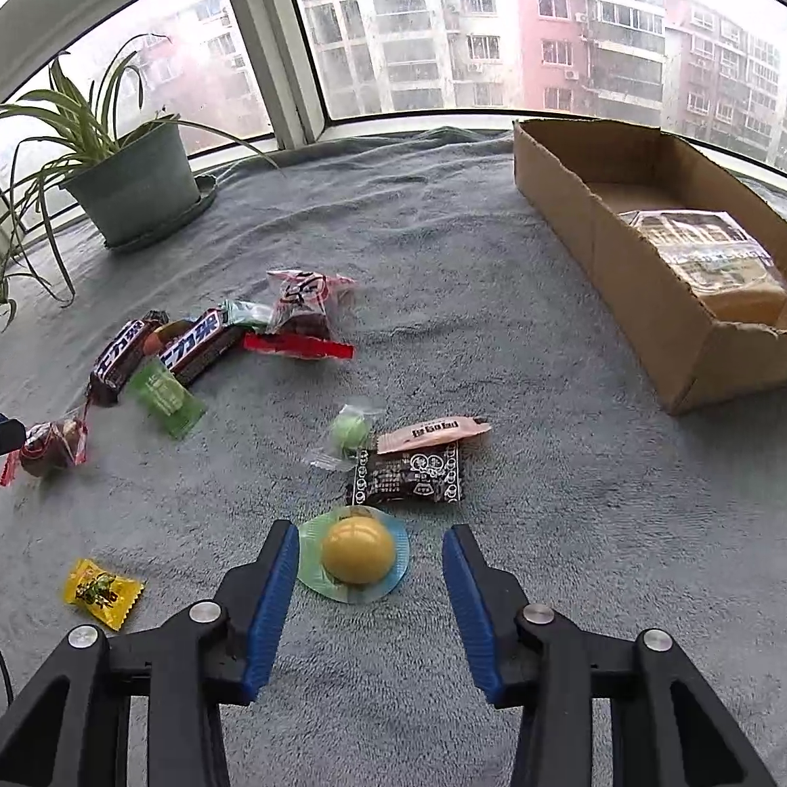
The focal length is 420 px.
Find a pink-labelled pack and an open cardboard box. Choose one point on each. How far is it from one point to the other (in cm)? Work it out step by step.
Pink-labelled pack: pixel (435, 432), depth ≈ 17.6 cm
Open cardboard box: pixel (635, 271), depth ≈ 16.4 cm
Difference in the image plane ≈ 12.9 cm
Depth difference = 17.6 - 16.4 = 1.2 cm
Straight-line distance = √(difference in the image plane² + depth difference²) = √(12.9² + 1.2²) = 13.0 cm
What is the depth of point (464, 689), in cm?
12.7
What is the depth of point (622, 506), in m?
0.151
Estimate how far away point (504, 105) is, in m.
0.367
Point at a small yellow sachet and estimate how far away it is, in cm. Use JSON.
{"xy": [101, 591], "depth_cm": 16.5}
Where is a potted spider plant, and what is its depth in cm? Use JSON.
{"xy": [131, 180], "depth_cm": 30.9}
